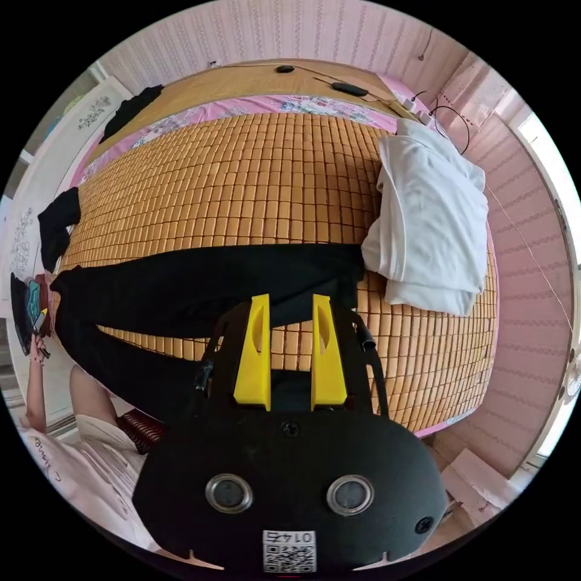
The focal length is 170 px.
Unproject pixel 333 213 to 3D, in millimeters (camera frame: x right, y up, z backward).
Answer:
(69, 137, -262)

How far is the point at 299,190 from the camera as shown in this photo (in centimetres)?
26.5

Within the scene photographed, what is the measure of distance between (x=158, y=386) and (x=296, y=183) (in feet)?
1.479

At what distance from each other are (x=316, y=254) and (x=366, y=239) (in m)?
0.079

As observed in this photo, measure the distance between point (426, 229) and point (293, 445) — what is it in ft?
0.851

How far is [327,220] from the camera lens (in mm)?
261

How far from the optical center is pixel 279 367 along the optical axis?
24.2 centimetres

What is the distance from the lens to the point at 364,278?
0.832 feet

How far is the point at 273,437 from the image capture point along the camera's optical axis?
0.041m

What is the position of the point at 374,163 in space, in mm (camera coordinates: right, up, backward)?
(177, 282, -273)

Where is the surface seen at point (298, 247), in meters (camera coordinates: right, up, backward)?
(0.009, 0.074, -0.255)

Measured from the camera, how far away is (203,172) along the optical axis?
268 millimetres

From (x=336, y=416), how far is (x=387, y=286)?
0.230m

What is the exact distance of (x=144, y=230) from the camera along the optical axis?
26.2 centimetres

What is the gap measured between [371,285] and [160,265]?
14.00 inches

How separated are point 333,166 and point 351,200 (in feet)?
0.285

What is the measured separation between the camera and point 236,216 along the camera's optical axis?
261 millimetres

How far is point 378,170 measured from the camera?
27.2 cm
